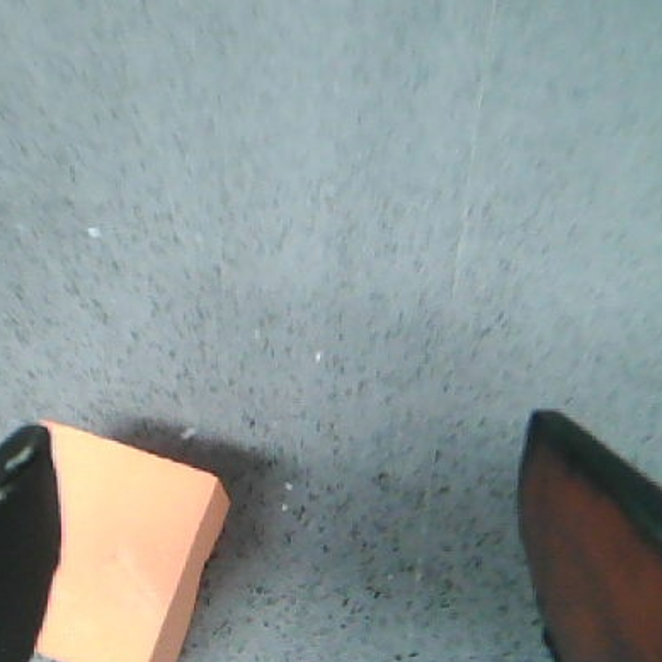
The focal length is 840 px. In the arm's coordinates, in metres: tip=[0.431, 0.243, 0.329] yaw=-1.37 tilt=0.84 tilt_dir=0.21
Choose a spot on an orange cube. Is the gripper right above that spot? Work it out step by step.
Orange cube: pixel (143, 514)
Going straight down, the gripper lands at: (318, 612)
Offset right in the image: about -0.052 m
Offset up in the image: about 0.023 m
Image right, in the arm's axes = (cos(yaw), sin(yaw)) = (cos(-1.37), sin(-1.37)) = (0.199, -0.980)
Image up, in the arm's axes = (-sin(yaw), cos(yaw)) = (0.980, 0.199)
Move = offset right * image right + offset up * image up = -0.052 * (0.199, -0.980) + 0.023 * (0.980, 0.199) = (0.012, 0.056) m
New position = tip + move = (0.431, 0.243) + (0.012, 0.056) = (0.443, 0.299) m
Distance to move = sqrt(0.012^2 + 0.056^2) = 0.057 m
Lined up (within 0.02 m)? 0.057 >= 0.02, so no
